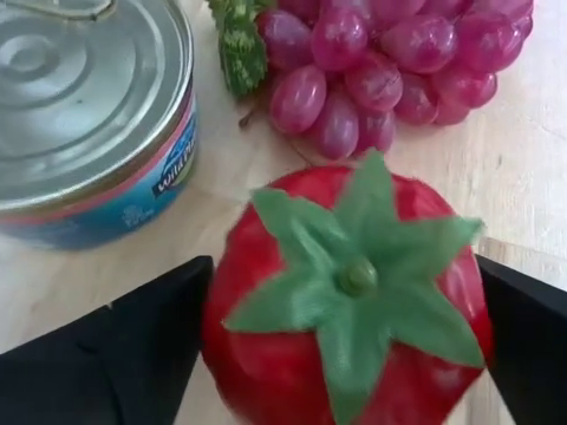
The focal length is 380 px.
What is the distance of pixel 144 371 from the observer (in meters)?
0.071

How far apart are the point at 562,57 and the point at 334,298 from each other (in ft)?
0.610

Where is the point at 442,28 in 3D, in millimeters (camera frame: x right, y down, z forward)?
(47, -54, 110)

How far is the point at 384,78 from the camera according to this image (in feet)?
0.372

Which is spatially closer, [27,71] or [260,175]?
[27,71]

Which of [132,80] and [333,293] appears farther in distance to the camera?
[132,80]

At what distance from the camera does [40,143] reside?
95 millimetres

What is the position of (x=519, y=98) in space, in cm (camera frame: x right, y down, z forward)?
(10.4, -5.0, 16.3)

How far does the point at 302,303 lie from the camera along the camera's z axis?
0.220ft

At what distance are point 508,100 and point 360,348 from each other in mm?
148

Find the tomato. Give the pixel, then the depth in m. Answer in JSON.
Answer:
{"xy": [346, 300], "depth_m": 0.069}

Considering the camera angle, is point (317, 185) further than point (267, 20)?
No

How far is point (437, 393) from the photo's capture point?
0.218 ft

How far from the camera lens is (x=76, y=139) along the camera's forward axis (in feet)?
0.314

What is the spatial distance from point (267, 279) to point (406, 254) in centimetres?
2.6

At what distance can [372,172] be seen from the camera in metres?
0.077

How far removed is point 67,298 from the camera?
12.1cm

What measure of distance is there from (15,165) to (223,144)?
0.218 feet
